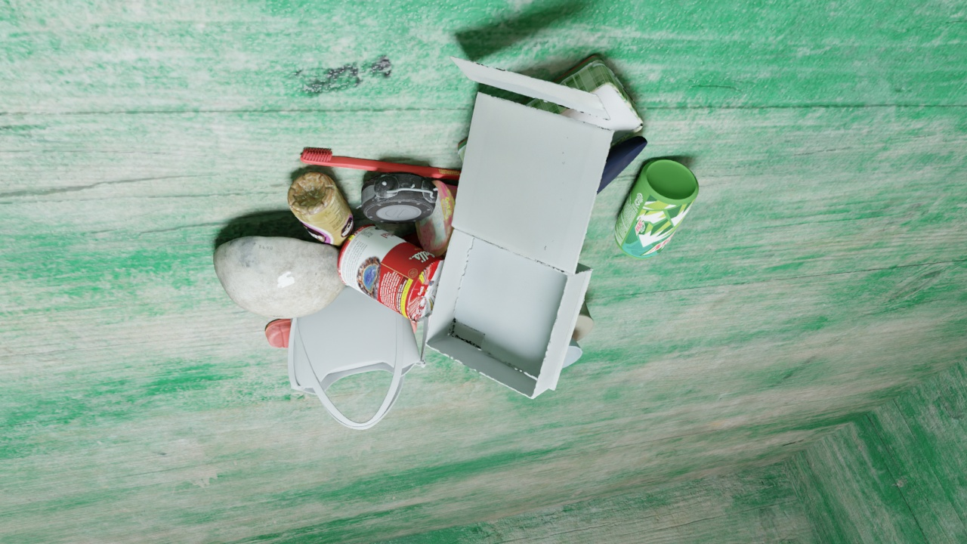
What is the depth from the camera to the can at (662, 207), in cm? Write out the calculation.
Edge pixels: (679, 162), (631, 256)
Real size across the line of sight ≈ 15.2 cm
Size in pixels = √((679 − 631)² + (256 − 162)²) = 106 px
Focal length ≈ 690 px
Distance = focal length × real size / size in pixels = 690 × 15.2 / 106 = 98.9 cm
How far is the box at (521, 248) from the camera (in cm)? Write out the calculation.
Edge pixels: (550, 81), (502, 384)
Real size across the line of sight ≈ 34.4 cm
Size in pixels = √((550 − 502)² + (384 − 81)²) = 307 px
Distance = focal length × real size / size in pixels = 690 × 34.4 / 307 = 77.3 cm
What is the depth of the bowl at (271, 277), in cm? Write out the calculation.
Edge pixels: (217, 277), (340, 278)
Real size across the line of sight ≈ 16.0 cm
Size in pixels = √((340 − 217)² + (278 − 277)²) = 123 px
Distance = focal length × real size / size in pixels = 690 × 16.0 / 123 = 89.8 cm
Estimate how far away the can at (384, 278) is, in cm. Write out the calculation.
Edge pixels: (340, 250), (433, 299)
Real size across the line of sight ≈ 13.3 cm
Size in pixels = √((433 − 340)² + (299 − 250)²) = 105 px
Distance = focal length × real size / size in pixels = 690 × 13.3 / 105 = 87.4 cm
